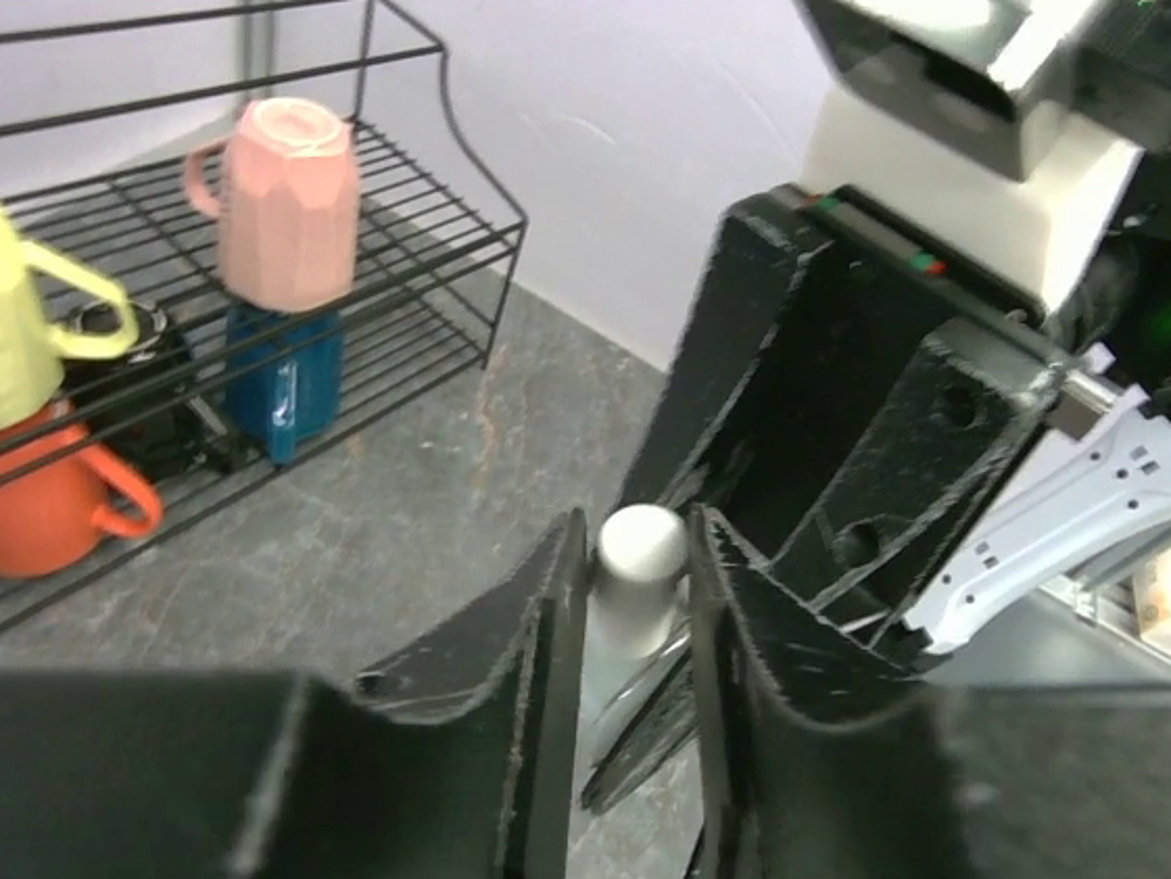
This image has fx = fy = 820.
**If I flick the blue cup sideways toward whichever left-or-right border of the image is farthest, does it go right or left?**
right

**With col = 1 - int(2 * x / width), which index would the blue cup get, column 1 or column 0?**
column 1

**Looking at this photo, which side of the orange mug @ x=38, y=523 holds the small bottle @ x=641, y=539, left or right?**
right

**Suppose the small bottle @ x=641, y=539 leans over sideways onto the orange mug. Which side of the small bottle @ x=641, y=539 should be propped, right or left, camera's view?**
left

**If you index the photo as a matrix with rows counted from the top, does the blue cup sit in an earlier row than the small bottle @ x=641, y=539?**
yes

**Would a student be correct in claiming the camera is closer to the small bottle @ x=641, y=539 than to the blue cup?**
yes

